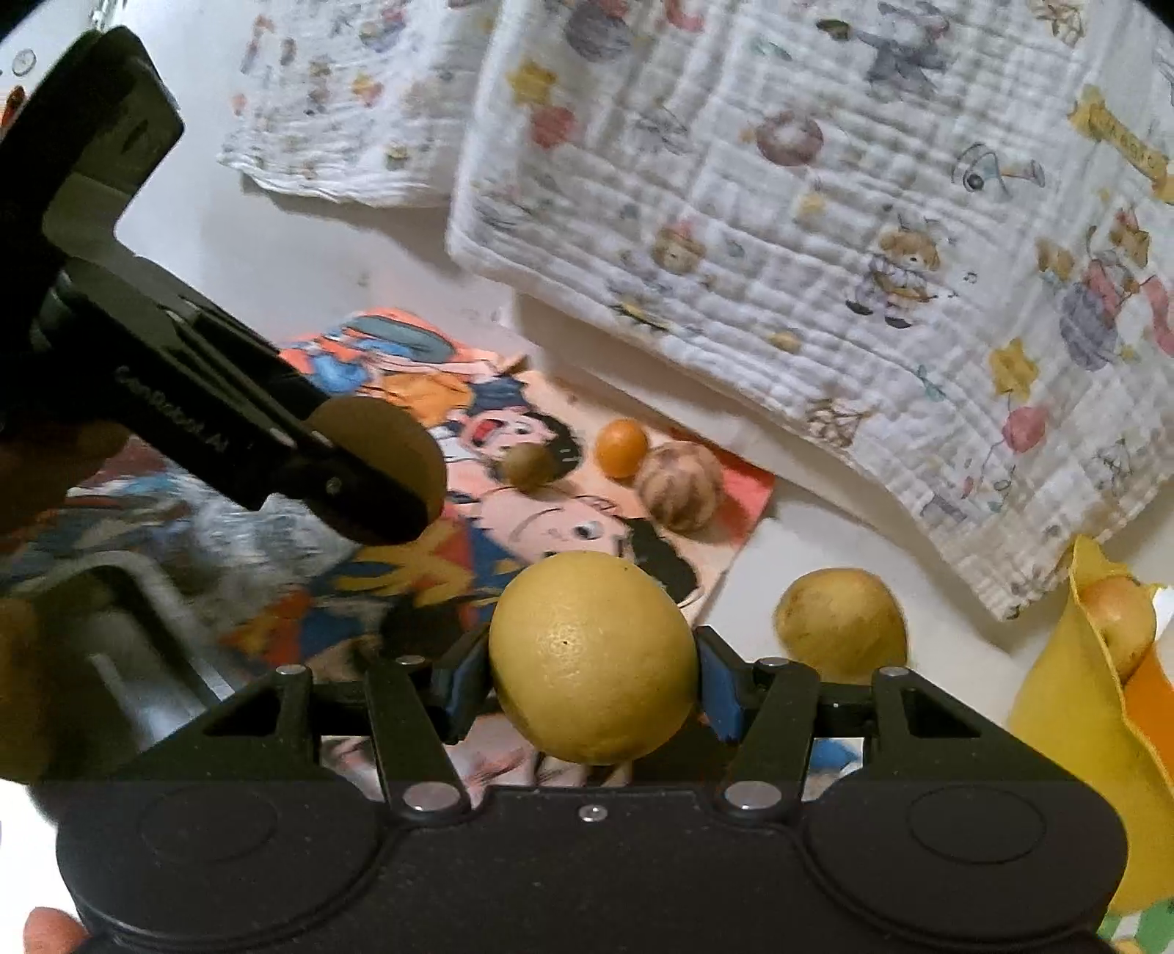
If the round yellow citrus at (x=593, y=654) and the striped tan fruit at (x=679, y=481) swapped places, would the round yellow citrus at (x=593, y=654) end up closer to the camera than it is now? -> no
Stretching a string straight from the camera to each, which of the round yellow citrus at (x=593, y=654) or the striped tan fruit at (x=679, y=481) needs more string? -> the striped tan fruit
